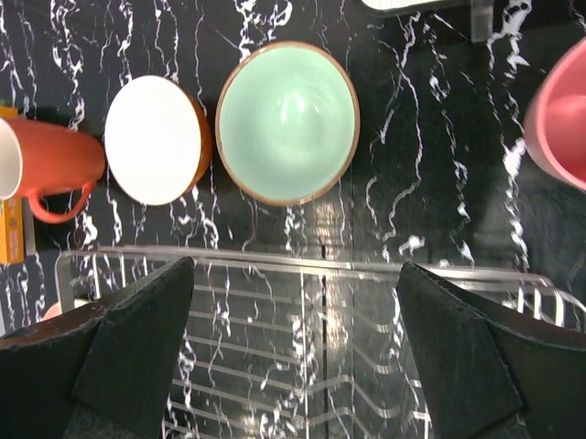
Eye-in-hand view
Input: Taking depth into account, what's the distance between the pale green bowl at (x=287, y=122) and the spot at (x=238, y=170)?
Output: 0.060 metres
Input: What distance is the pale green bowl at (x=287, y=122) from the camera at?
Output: 0.307 metres
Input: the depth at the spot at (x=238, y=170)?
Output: 0.295 metres
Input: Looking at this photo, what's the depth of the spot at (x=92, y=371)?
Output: 0.078 metres
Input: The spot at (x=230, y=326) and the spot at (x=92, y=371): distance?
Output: 0.332 metres
